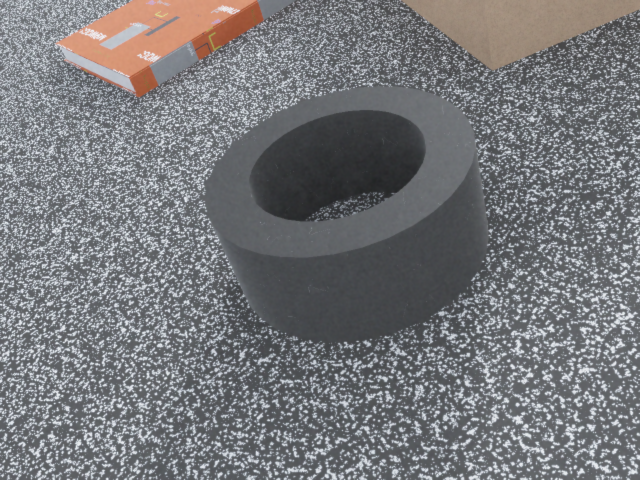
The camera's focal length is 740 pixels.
Tell me how far into the scene the surface at column 142, row 69 sits, measured from the camera. Report lengths in centimeters. Approx. 50.9 centimeters
Depth-wise, the surface at column 239, row 174 or the surface at column 387, row 77: which comes first? The surface at column 239, row 174
Compute the depth of the surface at column 557, row 150 in camera coordinates. Report lengths in centimeters. Approx. 35.2 centimeters
Please tell me the depth of the surface at column 259, row 115 as seen from the camera. Report lengths in centimeters. Approx. 45.1 centimeters
From where the camera is, is the surface at column 115, row 247 the more distant one compared to the surface at column 113, row 41? No
Between the surface at column 557, row 150 and the surface at column 259, row 115, what's the distance? Report lengths in centimeters. Approx. 18.4 centimeters
If I drew a straight line from the surface at column 115, row 247 to the surface at column 239, row 174, how long would it be? Report lengths in centimeters. Approx. 10.4 centimeters
Next, the distance between the surface at column 142, row 69 and the surface at column 113, row 41. Report lengths in centimeters. Approx. 7.1 centimeters
